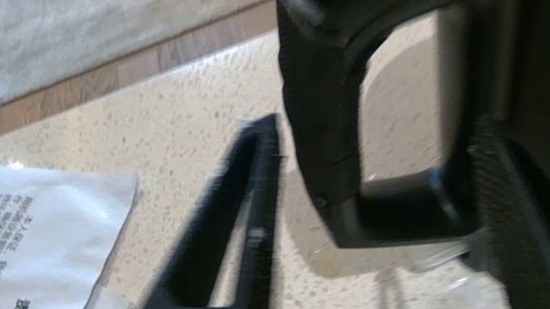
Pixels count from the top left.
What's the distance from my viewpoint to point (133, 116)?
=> The camera is 15.4 in from point (133, 116).
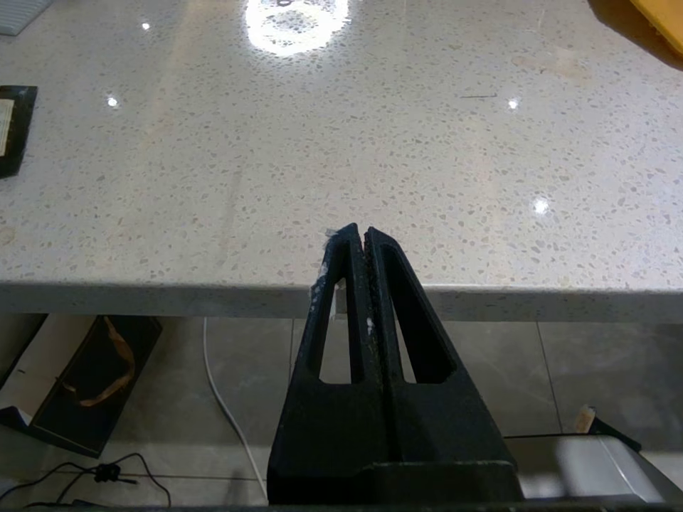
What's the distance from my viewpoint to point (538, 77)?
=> The camera is 13.2 in from point (538, 77).
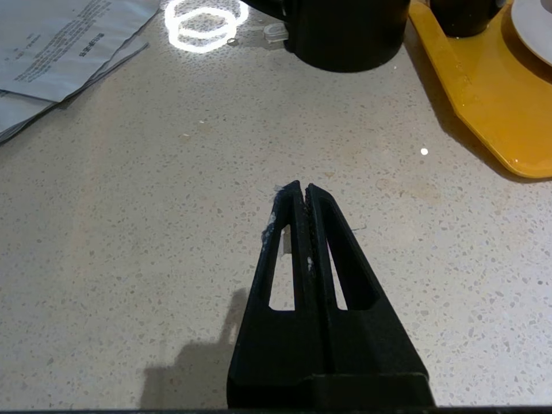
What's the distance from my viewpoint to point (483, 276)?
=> The camera is 11.4 in from point (483, 276).
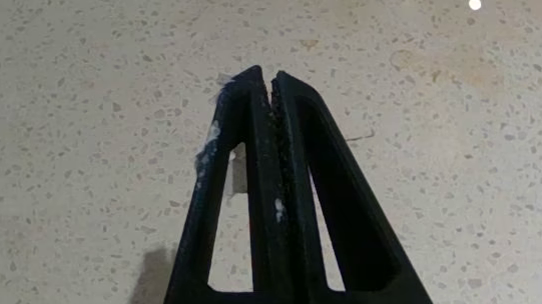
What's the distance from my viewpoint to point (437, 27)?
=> The camera is 13.8 in from point (437, 27).
